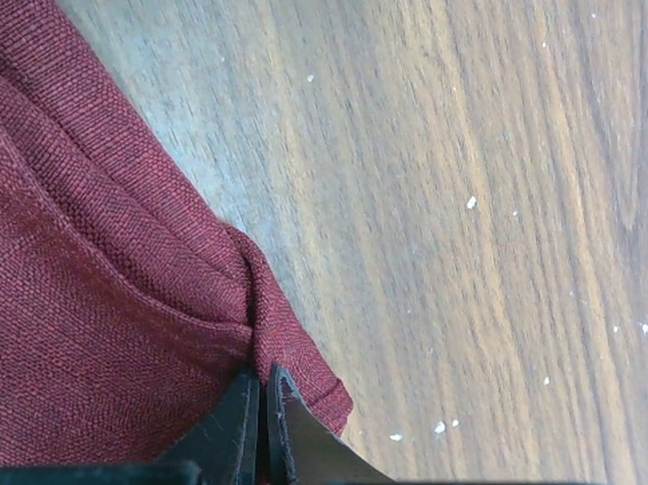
The horizontal offset in the image from the tool tip to the dark red soft cloth napkin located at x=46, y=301 is 49 mm to the left.
